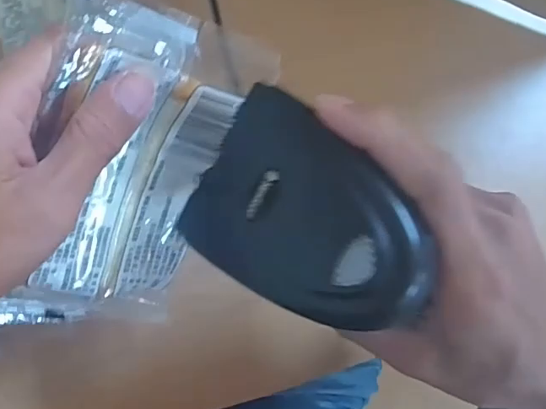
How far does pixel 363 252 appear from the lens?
0.534 feet

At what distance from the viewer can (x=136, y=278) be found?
0.767 feet

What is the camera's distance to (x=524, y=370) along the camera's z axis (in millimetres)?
183

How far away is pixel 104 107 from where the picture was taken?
0.584 feet

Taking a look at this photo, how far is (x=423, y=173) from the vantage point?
15.9 centimetres

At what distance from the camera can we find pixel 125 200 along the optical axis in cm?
21.7

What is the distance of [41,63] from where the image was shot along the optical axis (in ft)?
0.54

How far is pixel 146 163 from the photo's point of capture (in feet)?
0.71
